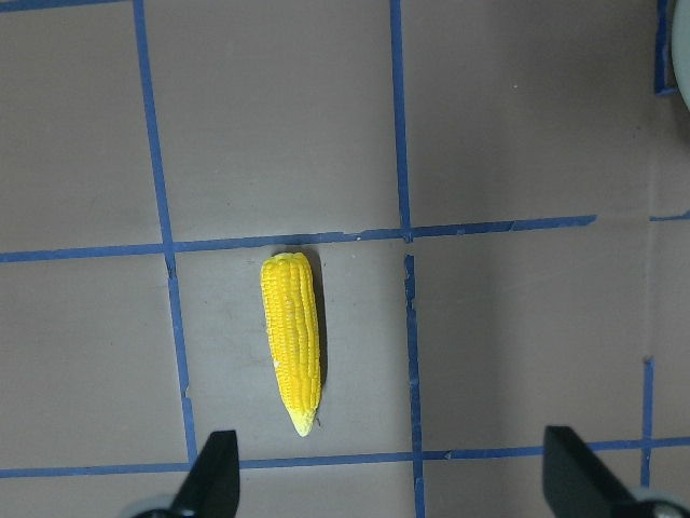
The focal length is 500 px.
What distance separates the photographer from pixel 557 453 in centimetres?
13.5

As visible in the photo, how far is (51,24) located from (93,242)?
0.691 ft

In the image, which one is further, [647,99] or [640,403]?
[640,403]

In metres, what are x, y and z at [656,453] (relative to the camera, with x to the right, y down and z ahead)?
(0.328, 0.205, 0.530)

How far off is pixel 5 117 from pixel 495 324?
1.735 feet

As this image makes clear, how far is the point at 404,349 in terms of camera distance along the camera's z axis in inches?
20.40

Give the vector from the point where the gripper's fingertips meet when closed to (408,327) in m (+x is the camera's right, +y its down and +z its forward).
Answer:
(0.049, 0.011, 0.354)

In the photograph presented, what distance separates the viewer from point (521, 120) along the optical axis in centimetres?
47.9

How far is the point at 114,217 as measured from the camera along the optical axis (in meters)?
0.503

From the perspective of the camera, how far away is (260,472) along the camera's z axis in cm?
54.4

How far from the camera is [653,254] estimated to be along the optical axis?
0.497m

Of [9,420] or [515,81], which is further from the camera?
[9,420]

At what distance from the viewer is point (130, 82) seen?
48.1 centimetres

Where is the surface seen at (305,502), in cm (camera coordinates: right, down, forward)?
(-4.6, 26.5, 54.8)

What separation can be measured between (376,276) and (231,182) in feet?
0.566

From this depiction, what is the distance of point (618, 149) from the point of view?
481 mm

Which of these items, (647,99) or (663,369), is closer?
(647,99)

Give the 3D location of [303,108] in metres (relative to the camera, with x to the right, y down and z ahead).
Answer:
(-0.043, -0.147, 0.482)

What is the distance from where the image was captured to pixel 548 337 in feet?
1.681

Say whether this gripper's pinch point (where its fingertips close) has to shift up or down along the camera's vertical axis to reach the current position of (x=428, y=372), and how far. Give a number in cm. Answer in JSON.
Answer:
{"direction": "down", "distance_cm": 5.9}

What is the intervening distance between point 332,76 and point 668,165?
336mm

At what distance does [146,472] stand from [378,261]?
34.4 centimetres

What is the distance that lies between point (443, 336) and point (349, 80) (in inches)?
10.64

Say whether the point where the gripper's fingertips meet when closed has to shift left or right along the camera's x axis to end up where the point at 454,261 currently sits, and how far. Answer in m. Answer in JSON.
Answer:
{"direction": "right", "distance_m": 0.095}

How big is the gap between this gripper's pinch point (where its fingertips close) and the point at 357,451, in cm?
40.5
